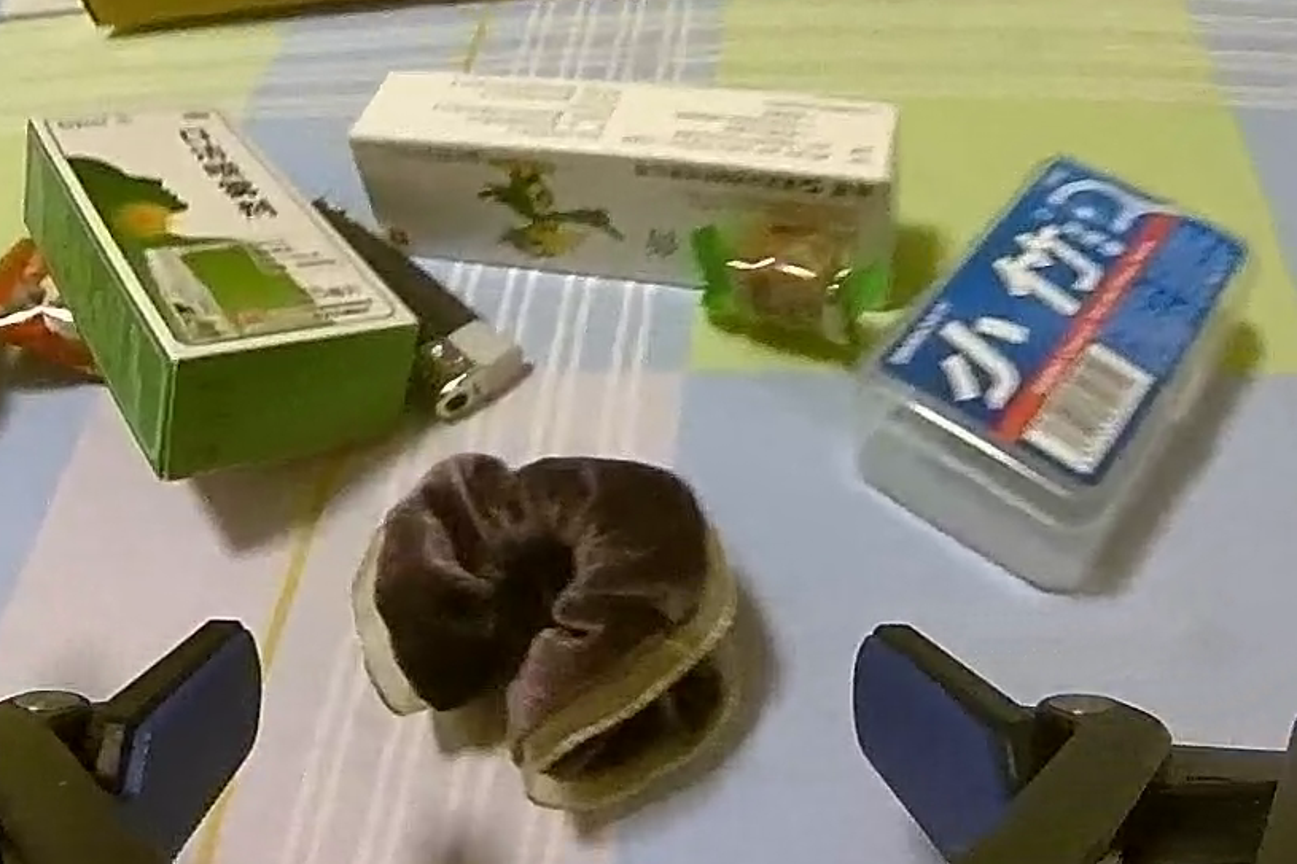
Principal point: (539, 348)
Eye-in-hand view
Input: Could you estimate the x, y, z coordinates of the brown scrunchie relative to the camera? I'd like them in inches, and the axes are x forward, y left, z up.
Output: (7.6, -0.1, -1.5)
